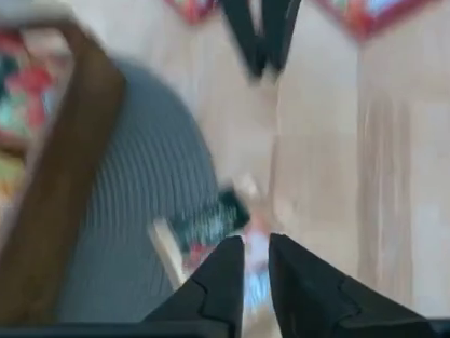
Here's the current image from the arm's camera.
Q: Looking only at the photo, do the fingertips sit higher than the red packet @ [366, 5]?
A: No.
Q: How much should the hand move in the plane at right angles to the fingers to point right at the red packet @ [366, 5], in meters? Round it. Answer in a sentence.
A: The sideways and vertical offset from the gripper's axis to the red packet @ [366, 5] is 0.08 m right and 0.09 m up.
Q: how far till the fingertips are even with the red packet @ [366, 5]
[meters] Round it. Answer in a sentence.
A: Looking down the gripper's axis, the fingertips are behind the red packet @ [366, 5] by 0.15 m.
